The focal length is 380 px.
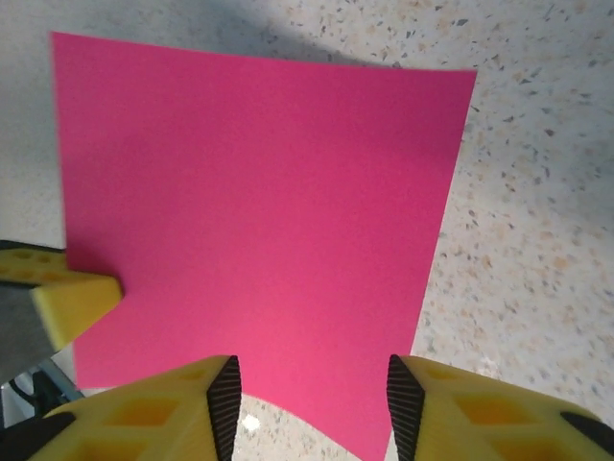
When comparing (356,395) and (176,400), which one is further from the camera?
(356,395)

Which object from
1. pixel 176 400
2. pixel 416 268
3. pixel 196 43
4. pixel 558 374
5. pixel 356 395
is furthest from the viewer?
pixel 196 43

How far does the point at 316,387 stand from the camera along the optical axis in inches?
8.02

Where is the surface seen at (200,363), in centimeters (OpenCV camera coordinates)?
(-2.4, 2.9, 8.3)

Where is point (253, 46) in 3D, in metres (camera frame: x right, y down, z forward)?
(-0.030, -0.103, 0.205)

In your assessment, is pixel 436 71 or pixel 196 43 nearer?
pixel 436 71

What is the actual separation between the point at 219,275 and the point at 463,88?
0.143 metres

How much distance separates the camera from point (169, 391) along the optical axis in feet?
0.230

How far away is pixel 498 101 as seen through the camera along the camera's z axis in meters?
0.136

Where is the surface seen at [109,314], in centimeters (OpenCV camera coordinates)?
(-10.9, 4.4, 20.5)

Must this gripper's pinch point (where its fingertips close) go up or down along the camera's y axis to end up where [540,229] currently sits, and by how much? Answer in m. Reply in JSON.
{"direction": "up", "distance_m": 0.037}

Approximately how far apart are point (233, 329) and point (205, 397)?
0.143m

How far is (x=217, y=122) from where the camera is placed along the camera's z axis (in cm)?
18.0

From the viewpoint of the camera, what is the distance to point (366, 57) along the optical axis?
0.542 feet

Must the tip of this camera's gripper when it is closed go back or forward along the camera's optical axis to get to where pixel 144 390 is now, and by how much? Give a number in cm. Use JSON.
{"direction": "back", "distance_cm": 2.3}

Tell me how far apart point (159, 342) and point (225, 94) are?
13.8 cm

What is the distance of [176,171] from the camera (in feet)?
0.605

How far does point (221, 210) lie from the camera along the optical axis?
0.190 m

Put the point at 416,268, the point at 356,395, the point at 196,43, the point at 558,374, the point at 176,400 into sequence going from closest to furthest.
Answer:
the point at 176,400, the point at 558,374, the point at 416,268, the point at 356,395, the point at 196,43

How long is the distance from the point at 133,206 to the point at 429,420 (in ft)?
0.565

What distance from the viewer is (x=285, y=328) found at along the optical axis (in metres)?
0.202

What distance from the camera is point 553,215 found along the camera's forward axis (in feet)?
0.426

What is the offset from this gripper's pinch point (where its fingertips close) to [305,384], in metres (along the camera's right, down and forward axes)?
(-0.003, 0.048, 0.114)

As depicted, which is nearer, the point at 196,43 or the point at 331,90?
the point at 331,90

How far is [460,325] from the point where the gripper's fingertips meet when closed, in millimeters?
87

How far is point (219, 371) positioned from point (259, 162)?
124 mm

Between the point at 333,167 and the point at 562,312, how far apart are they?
10.9 cm
